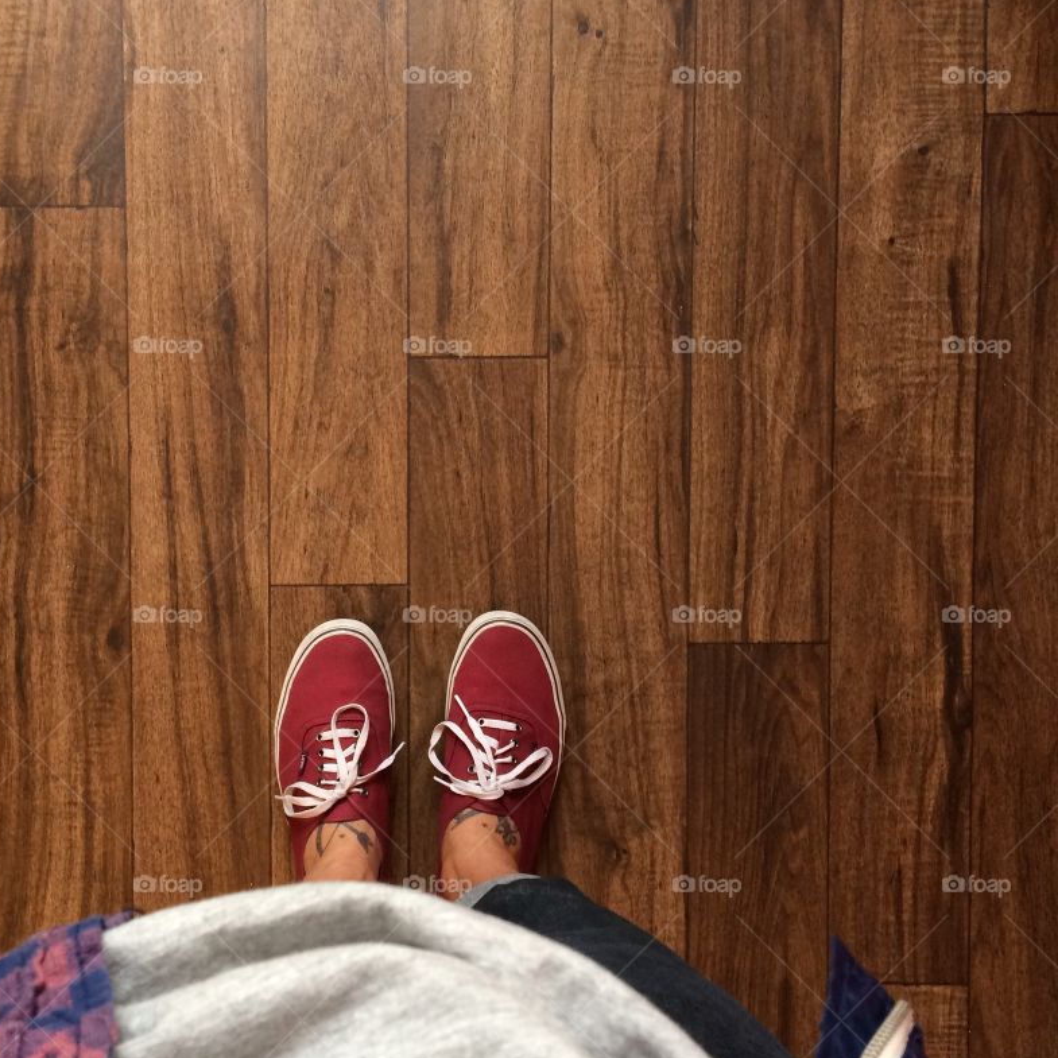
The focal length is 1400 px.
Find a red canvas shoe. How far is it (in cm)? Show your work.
Position in the image: (502, 728)
Edges: (502, 612), (520, 871)
Size in the image = sqrt((520 - 502)^2 + (871 - 612)^2) = 260 px
Real size ≈ 21.8 cm
Distance from the camera = focal length * real size / size in the image = 1400 * 21.8 / 260 = 117.4 cm
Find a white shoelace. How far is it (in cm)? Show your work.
Position in the image: (336, 767)
Edges: (295, 818), (369, 719)
Size in the image = sqrt((369 - 295)^2 + (818 - 719)^2) = 124 px
Real size ≈ 10.4 cm
Distance from the camera = focal length * real size / size in the image = 1400 * 10.4 / 124 = 117.4 cm
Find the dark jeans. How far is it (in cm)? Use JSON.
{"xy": [679, 1004], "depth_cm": 89.1}
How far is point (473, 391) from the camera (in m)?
1.170
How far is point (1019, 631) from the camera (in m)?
1.173
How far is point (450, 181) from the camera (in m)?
1.159
